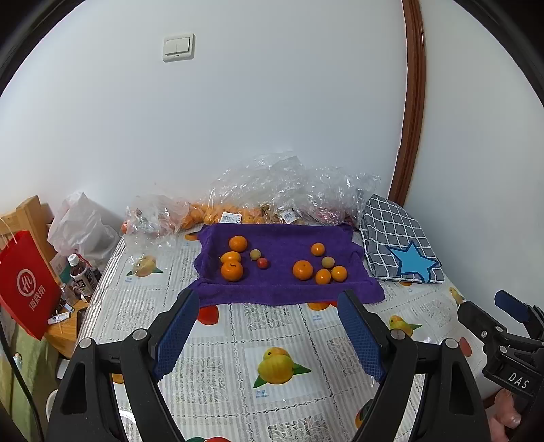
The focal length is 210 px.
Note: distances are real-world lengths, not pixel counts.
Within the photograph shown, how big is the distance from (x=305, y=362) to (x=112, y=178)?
0.728m

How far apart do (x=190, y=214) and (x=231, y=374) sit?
17.72 inches

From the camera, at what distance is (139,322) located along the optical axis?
0.295 meters

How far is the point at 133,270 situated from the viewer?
38.7 cm

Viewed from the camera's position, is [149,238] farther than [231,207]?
No

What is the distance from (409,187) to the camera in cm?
67.8

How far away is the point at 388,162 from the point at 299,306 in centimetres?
66.3

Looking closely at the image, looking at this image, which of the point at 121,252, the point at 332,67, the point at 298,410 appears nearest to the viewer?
the point at 298,410

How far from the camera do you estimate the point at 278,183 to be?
23.54 inches

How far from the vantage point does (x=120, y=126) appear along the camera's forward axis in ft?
1.467

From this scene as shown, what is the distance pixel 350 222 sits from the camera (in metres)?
0.573

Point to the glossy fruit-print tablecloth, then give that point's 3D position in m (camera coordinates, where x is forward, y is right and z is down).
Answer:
(272, 326), at (0.327, 0.007, 0.152)

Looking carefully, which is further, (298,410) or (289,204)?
(289,204)

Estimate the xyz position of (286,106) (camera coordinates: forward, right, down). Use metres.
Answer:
(0.528, 0.053, -0.380)

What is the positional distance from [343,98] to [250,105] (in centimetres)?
29.8

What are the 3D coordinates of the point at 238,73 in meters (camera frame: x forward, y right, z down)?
(0.450, -0.082, -0.452)

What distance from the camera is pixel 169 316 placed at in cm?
8.4

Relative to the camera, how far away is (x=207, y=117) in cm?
50.6
